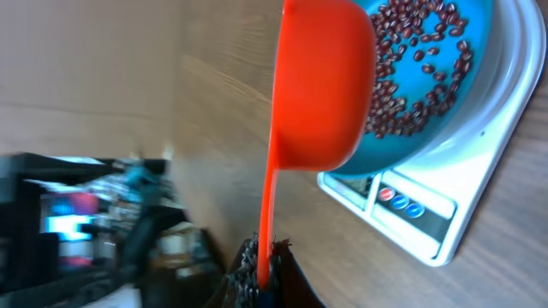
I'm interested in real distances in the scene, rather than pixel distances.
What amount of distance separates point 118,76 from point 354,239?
0.793 metres

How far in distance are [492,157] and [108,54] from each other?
2.878 feet

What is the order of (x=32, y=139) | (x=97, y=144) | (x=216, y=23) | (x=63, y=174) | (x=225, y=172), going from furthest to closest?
(x=97, y=144) → (x=32, y=139) → (x=216, y=23) → (x=225, y=172) → (x=63, y=174)

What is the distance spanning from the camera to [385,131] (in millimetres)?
227

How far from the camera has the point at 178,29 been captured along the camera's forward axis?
0.831 metres

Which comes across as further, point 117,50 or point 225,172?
point 117,50

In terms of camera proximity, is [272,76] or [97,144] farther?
[97,144]

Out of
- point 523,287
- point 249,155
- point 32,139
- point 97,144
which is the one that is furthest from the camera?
point 97,144

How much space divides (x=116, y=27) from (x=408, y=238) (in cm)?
84.5

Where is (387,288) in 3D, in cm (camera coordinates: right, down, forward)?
(11.3, 13.3, 27.0)

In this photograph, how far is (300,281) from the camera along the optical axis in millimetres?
65

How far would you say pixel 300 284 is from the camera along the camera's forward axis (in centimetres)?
6.3

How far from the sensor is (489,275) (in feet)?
0.660

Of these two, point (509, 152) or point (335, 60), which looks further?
point (509, 152)

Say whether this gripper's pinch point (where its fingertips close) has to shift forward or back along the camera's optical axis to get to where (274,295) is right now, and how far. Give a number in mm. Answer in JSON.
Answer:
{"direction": "back", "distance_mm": 29}

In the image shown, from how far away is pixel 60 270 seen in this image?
269 mm

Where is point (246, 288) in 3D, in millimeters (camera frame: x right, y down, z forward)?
(-6, 30, 62)

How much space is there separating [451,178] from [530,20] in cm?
10.7

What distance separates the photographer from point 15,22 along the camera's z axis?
24.84 inches

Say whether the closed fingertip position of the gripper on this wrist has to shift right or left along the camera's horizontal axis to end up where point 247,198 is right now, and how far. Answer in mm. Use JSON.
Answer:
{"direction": "left", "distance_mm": 45}

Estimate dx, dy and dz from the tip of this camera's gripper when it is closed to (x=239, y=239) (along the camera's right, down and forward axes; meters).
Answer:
(-0.062, 0.131, 0.438)

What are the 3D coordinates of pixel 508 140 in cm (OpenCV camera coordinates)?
(16.5, -0.8, 19.2)

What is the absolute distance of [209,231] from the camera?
2.173 feet

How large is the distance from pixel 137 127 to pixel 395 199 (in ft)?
2.795

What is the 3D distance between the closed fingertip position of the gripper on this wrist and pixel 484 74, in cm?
17.2

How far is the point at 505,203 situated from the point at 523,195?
0.012 metres

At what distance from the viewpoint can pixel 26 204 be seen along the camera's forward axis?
0.251 m
